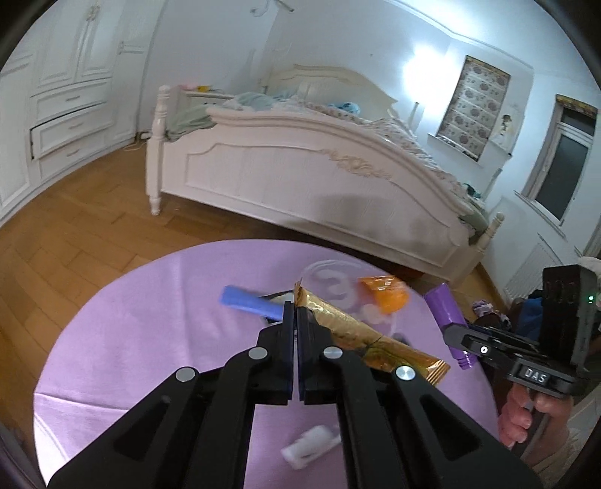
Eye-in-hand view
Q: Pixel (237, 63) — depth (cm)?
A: 205.3 cm
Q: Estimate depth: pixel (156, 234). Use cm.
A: 103.7 cm
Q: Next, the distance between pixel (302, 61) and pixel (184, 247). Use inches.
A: 103.6 in
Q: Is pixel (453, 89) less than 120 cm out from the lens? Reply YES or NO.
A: NO
